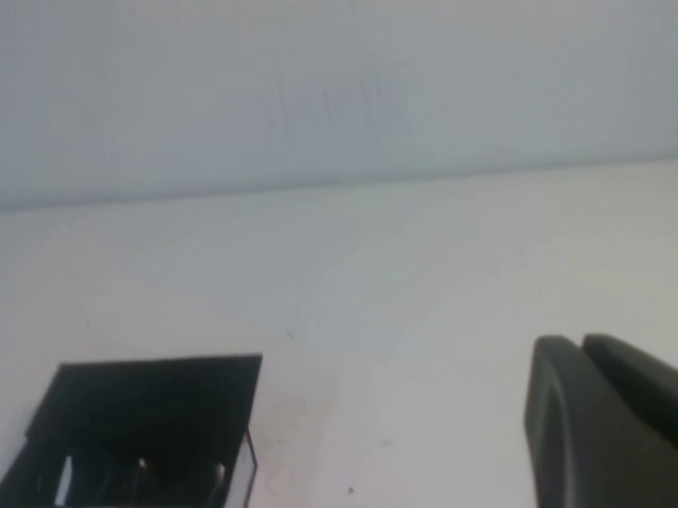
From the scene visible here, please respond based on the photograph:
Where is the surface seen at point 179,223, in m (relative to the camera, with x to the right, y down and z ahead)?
(-0.172, -0.043, 0.731)

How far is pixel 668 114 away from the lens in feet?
2.158

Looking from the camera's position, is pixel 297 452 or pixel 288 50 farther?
pixel 288 50

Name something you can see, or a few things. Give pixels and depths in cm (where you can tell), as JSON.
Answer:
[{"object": "glasses", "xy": [138, 473]}, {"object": "case", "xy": [158, 387], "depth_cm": 43.9}]

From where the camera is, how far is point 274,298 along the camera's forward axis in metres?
0.588

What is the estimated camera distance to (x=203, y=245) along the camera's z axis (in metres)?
0.685

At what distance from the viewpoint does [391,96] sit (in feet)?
2.189

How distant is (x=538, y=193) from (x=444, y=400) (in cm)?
31.9

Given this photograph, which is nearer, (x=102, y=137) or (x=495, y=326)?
(x=495, y=326)

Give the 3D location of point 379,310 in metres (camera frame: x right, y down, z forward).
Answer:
(0.044, 0.043, 0.556)

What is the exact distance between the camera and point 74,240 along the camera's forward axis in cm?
72.5

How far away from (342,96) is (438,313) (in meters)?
0.265

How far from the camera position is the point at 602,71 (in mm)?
635

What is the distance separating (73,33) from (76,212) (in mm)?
224

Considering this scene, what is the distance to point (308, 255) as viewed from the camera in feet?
2.110

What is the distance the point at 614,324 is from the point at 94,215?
58.5cm

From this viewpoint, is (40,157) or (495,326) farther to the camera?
(40,157)

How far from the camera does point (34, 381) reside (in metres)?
0.525
